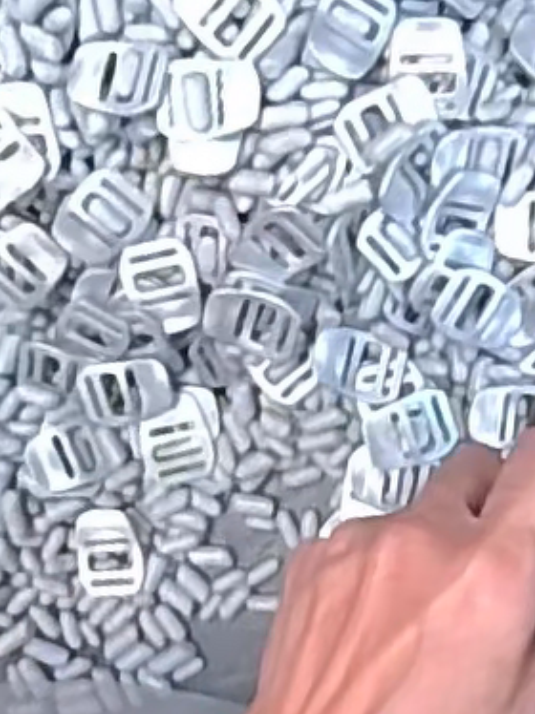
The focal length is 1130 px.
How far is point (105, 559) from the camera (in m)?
0.499
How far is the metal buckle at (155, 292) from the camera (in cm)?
46.1
